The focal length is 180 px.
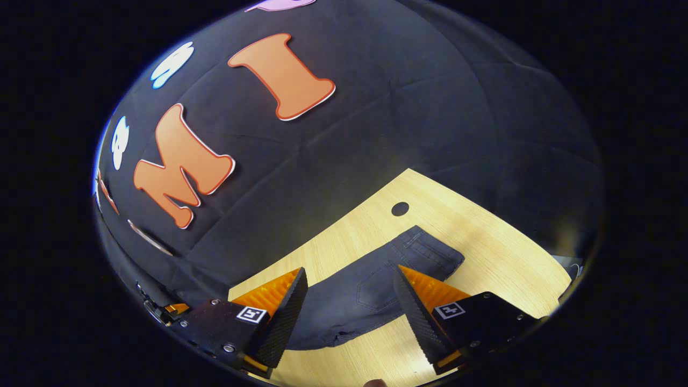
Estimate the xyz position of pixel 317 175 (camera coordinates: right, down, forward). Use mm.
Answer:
(-80, -75, 491)

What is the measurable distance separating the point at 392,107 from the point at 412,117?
8.5 centimetres

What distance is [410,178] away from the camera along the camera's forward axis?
565 millimetres

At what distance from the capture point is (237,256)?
1.827 ft

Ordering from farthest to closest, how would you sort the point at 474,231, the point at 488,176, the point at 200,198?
the point at 488,176 > the point at 200,198 > the point at 474,231

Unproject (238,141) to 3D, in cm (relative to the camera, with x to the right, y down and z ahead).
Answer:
(-26.5, -16.0, 34.9)

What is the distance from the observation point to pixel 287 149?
0.413 meters

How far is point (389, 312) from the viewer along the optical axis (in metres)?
0.255

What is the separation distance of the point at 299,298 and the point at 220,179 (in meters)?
0.430

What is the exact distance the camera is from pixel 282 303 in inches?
3.19

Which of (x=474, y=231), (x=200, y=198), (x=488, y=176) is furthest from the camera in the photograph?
(x=488, y=176)

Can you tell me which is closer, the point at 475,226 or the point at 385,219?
the point at 475,226

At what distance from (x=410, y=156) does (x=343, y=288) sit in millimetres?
529

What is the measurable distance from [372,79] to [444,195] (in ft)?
1.384

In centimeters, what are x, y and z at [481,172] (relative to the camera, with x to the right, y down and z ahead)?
(52.9, -11.2, 50.6)

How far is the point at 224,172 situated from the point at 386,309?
52.8 centimetres

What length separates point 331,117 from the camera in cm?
40.7

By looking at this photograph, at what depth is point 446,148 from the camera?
529 millimetres

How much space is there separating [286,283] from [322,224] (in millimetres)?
501

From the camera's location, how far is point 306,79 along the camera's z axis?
1.053ft

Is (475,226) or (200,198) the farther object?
(200,198)

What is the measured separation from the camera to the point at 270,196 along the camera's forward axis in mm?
471
